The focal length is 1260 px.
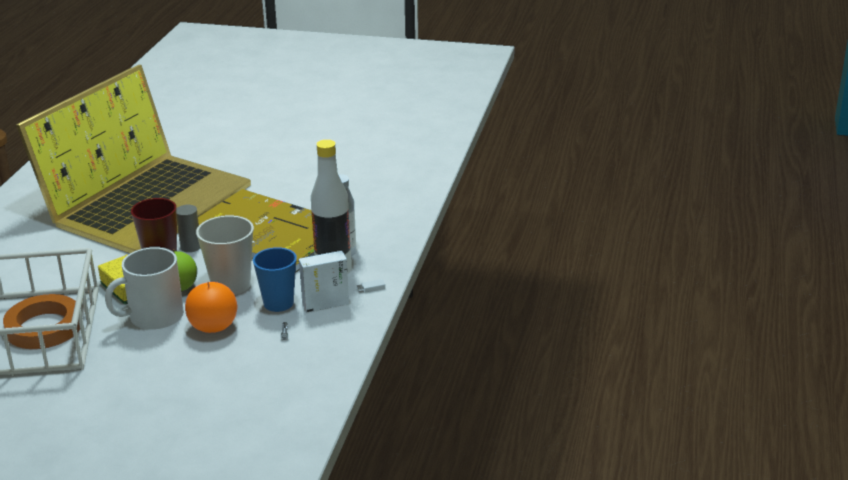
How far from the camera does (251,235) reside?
6.524ft

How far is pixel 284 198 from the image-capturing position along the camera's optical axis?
229.8 centimetres

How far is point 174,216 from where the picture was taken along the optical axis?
204.7cm

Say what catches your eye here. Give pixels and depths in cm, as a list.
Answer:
- box (324, 281): 195.8 cm
- cup (156, 223): 202.5 cm

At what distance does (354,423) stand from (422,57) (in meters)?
0.869

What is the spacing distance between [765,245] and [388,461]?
4.627 feet

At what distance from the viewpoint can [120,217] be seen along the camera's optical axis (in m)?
2.221

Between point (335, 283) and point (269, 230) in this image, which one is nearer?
point (335, 283)

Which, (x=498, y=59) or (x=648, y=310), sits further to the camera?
(x=648, y=310)

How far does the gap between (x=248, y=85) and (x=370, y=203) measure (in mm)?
608

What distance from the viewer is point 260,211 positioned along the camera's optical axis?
2229 millimetres

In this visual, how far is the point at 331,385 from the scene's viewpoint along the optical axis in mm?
1814

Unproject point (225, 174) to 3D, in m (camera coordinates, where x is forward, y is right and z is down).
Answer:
(2.357, -0.372, -0.123)

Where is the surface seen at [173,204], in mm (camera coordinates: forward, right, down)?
(2065, -411, -58)

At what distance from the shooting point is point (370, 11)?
134.81 inches

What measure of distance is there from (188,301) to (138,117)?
0.585 meters

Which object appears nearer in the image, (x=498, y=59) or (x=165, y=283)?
(x=165, y=283)

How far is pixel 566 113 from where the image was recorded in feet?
14.519
